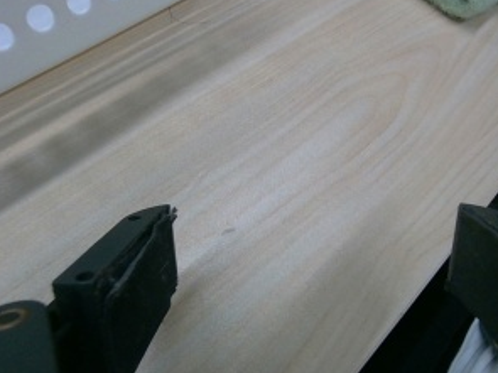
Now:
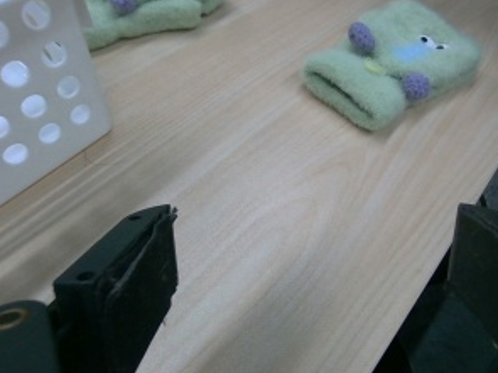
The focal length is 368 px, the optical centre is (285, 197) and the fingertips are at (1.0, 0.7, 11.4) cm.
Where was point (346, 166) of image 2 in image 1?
[436, 49]
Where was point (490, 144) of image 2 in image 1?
out of view
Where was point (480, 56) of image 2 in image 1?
out of view
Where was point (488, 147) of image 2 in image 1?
out of view
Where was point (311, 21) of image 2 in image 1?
out of view
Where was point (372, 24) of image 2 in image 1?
out of view
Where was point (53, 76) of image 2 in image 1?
out of view
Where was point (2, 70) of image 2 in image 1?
out of view
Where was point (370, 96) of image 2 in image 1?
out of view
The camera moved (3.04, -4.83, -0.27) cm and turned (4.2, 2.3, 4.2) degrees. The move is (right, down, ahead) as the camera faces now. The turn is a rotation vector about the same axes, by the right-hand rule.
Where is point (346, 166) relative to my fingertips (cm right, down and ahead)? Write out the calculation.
Match in image 1: (436, 49)
Lens distortion: small
Without the rotation = (436, 49) rotated by (-4.2, -2.3, -4.2) degrees = (406, 72)
Shift in y = 72 - 166 = -94 px
Pixels from centre = 72 - 197 = -125 px
Depth = (focal length · move down - pixels from centre · move ahead) / shift = (368 · (-4.83) - (-125) · (-0.27)) / (-94) = (-1777.44 - 33.75) / (-94) = -1811.19 / (-94) = 19.3 cm
Right of the camera = (x - centre x) · depth / focal length = (346 - 285) · 19.3 / 368 = 3.2 cm
Down from the camera = (y - centre y) · depth / focal length = (166 - 197) · 19.3 / 368 = -1.6 cm
Offset = (right, down, depth) - fingertips = (3.2, -1.6, 19.3) - (1.0, 0.7, 11.4) = (2.2, -2.3, 7.9) cm
Would closing now pinch that exact spot? no
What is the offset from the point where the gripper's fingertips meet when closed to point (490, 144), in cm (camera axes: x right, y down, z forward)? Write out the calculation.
Match in image 1: out of view, so can't triangulate
Estimated depth ≈ 21.3 cm
Right of the camera = (x - centre x) · depth / focal length = (490 - 285) · 21.3 / 368 = 11.9 cm
Down from the camera = (y - centre y) · depth / focal length = (144 - 197) · 21.3 / 368 = -3.1 cm
Offset = (right, down, depth) - fingertips = (11.9, -3.1, 21.3) - (1.0, 0.7, 11.4) = (10.9, -3.8, 9.9) cm
Would closing now pinch that exact spot? no
